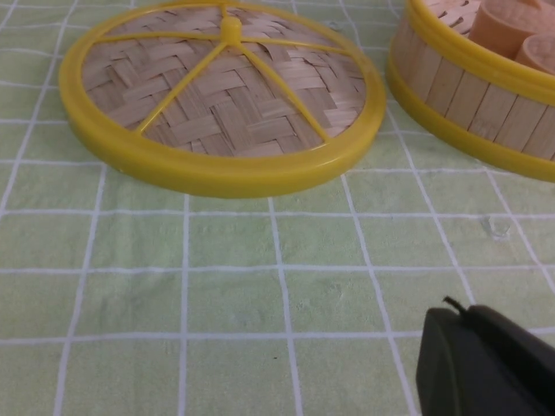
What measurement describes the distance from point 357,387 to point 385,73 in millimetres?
272

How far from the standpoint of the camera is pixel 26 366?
209mm

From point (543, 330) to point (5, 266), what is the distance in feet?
0.85

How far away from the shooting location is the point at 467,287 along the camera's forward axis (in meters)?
0.27

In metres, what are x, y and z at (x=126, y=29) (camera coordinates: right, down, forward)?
(-0.105, -0.125, 0.364)

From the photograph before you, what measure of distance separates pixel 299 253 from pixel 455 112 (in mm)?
158

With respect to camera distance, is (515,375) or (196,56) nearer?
(515,375)

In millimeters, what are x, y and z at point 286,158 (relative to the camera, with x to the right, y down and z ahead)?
(5, -28, 299)

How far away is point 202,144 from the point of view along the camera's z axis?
296 millimetres

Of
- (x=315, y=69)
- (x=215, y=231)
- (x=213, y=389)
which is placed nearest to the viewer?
(x=213, y=389)

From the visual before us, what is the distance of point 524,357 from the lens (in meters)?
0.10

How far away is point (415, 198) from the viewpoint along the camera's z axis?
0.32m

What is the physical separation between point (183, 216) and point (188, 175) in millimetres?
23

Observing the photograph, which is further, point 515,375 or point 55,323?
point 55,323

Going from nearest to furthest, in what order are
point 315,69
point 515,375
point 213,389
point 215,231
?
point 515,375, point 213,389, point 215,231, point 315,69

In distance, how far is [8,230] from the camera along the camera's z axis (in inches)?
10.14

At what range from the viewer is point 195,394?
21.2 centimetres

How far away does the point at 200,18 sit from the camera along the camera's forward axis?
0.37 meters

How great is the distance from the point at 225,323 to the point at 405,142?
0.627 feet

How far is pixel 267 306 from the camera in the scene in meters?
0.25

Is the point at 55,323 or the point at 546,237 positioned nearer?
the point at 55,323

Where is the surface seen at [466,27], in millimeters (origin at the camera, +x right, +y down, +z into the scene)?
(149, -143, 424)

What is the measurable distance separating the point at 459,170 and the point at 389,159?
1.80 inches
